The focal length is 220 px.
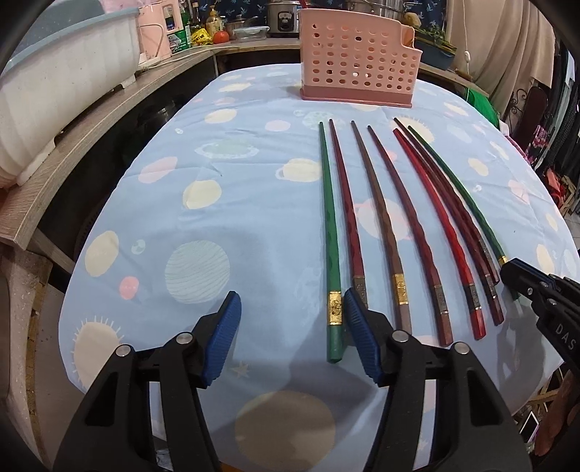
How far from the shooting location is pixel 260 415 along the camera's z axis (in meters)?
0.086

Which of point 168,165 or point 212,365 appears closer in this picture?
point 212,365

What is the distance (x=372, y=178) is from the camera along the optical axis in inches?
6.98

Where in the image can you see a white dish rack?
[54,90]

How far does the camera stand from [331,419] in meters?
0.084

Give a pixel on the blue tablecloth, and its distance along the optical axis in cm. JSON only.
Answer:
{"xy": [253, 225], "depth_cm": 15.4}

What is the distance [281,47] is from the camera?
53.5 centimetres

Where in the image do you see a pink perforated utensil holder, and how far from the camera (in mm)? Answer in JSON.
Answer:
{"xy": [357, 60], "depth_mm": 225}

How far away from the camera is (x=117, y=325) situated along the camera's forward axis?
110 millimetres

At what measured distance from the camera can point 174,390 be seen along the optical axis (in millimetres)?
48

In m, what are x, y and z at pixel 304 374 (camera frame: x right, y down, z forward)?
(0.007, 0.072, 0.100)

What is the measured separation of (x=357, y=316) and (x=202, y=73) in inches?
30.97

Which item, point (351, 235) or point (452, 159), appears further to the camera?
point (452, 159)

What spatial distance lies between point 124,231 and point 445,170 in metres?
0.319

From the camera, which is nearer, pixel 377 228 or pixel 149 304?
pixel 149 304

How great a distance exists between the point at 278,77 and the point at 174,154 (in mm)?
288

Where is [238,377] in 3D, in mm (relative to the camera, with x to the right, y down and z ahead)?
(-28, 75, 98)

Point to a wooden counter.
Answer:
(90, 145)

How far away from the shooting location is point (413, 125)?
0.794 feet

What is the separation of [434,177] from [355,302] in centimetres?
16.0

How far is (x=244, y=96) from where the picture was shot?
0.301m
